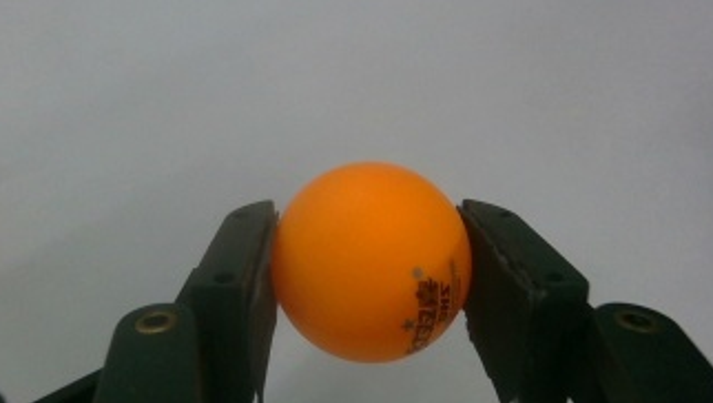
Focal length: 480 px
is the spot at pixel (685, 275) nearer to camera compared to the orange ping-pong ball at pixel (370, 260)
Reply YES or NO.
NO

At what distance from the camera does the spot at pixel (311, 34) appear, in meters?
0.272 meters

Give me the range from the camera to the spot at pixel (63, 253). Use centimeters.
17.8 centimeters

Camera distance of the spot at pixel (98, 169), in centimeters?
19.8 centimeters

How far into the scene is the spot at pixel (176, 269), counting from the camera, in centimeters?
18.7 centimeters

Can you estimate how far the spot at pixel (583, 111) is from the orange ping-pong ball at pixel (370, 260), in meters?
0.274 meters

